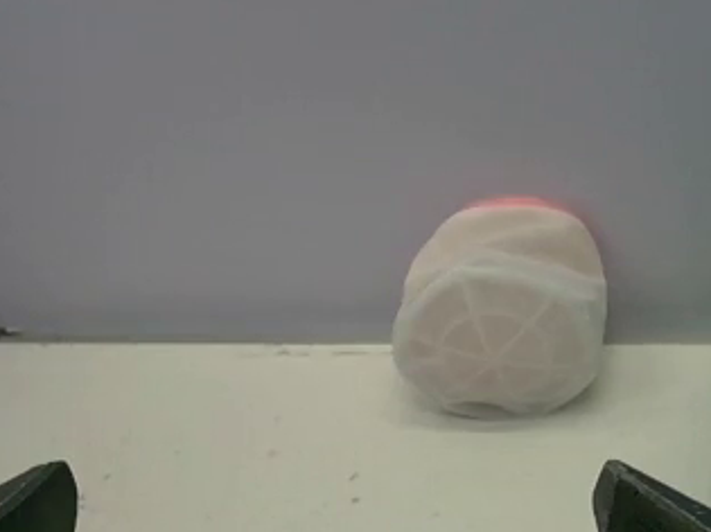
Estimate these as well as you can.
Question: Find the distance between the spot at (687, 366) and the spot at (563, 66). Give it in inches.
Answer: 10.8 in

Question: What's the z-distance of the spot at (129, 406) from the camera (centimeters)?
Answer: 90.5 cm

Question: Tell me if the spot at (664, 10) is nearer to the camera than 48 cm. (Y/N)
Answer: N

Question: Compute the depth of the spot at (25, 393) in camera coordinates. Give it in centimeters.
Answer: 97.6 cm

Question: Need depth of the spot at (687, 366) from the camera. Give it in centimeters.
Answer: 75.9 cm

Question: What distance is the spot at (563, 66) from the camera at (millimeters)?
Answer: 718 mm

